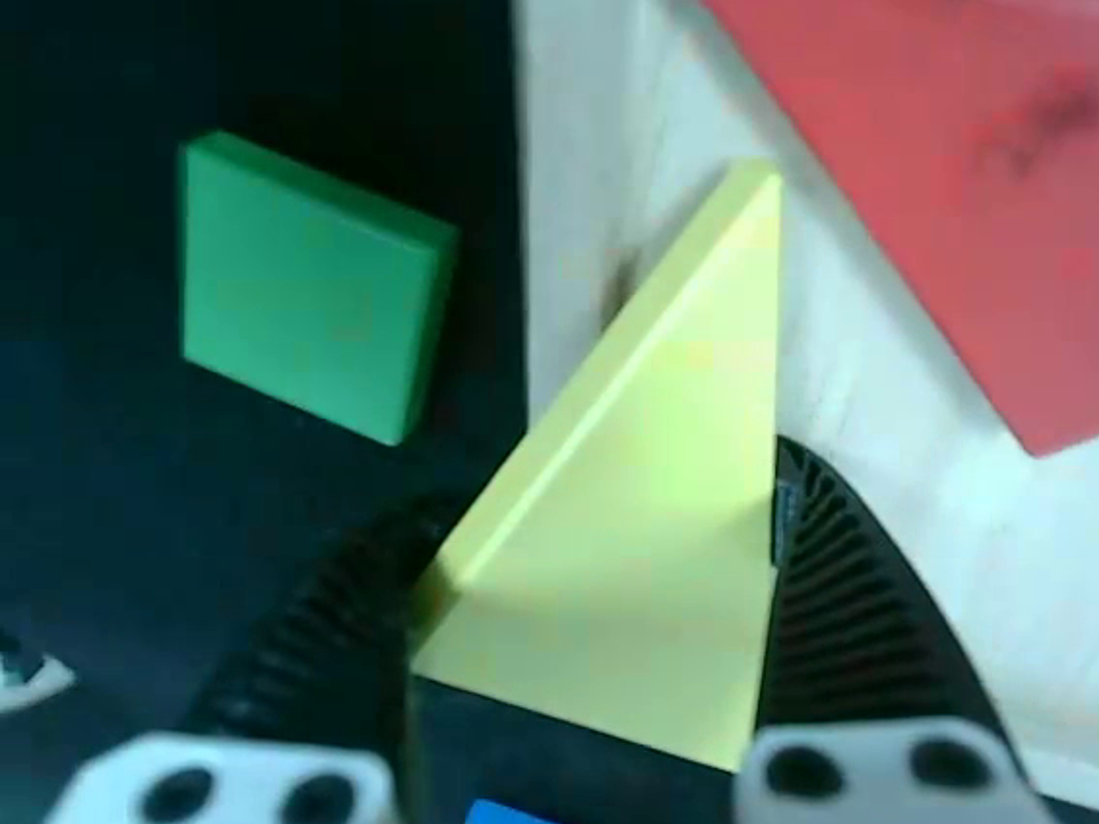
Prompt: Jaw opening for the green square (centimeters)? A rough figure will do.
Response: 4

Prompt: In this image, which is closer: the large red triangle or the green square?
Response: large red triangle

